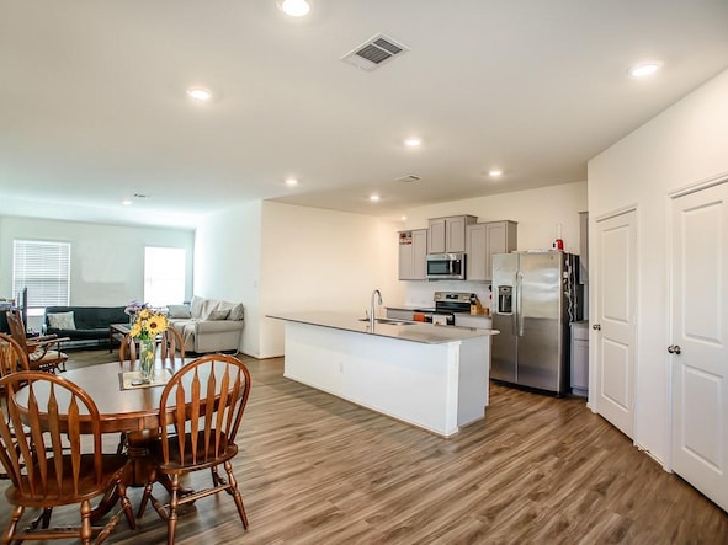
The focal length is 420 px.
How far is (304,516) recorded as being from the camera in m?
2.45

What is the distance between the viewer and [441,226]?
676cm

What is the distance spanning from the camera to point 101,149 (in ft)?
14.3

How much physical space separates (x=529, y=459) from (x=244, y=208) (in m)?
6.11

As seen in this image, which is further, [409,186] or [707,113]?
[409,186]

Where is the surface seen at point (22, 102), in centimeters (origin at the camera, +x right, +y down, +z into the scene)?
(-263, -131, 322)

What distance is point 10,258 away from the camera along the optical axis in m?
7.77

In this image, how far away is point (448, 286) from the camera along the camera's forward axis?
7069 mm

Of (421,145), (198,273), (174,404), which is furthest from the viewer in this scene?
(198,273)

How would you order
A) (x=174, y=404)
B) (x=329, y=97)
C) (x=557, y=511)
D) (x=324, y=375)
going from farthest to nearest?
(x=324, y=375), (x=329, y=97), (x=557, y=511), (x=174, y=404)

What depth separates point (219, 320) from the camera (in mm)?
7254

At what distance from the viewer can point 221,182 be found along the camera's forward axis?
5846mm

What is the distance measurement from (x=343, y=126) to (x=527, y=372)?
374 centimetres

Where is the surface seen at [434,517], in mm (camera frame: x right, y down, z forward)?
(411, 1434, 2453)

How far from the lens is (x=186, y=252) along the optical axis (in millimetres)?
9895

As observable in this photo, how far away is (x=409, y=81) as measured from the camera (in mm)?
2781

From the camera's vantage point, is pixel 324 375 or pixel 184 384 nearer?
pixel 184 384

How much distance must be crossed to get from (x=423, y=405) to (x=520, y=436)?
89cm

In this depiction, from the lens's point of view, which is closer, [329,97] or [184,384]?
[184,384]

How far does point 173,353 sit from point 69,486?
4.55 ft

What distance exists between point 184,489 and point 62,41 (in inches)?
108

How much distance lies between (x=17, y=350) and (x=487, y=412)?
3992mm

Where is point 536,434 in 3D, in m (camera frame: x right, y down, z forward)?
(1.55, 1.47, 3.78)
